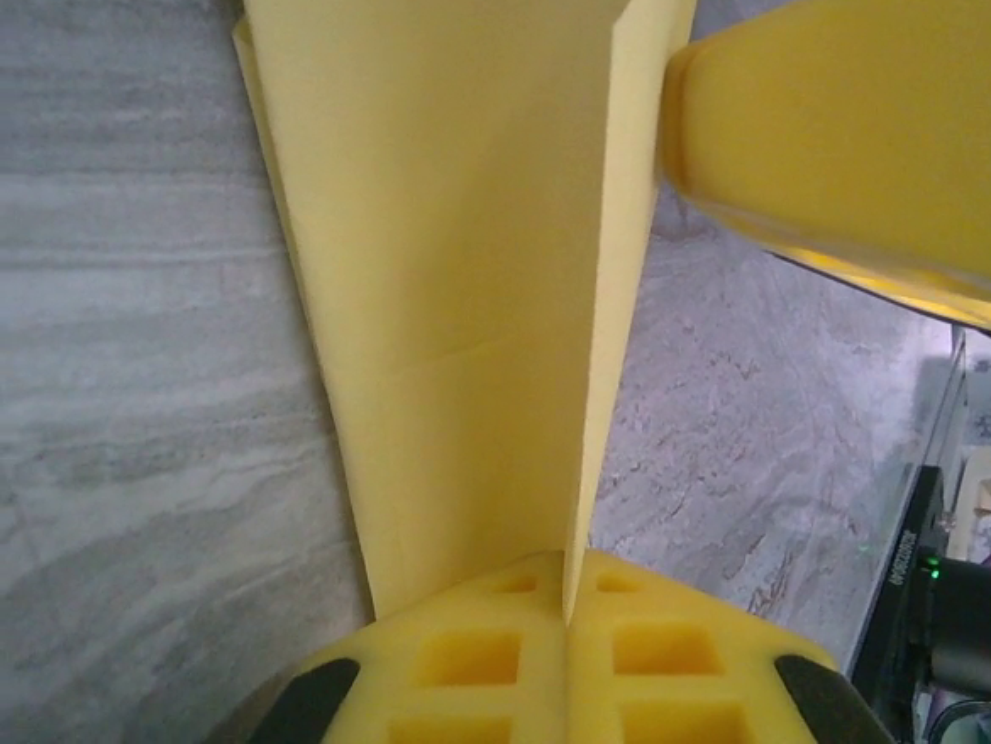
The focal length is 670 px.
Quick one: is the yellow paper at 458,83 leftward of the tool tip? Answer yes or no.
Yes
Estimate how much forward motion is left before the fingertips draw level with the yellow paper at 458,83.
7mm
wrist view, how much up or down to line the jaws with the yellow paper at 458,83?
Up: 66mm
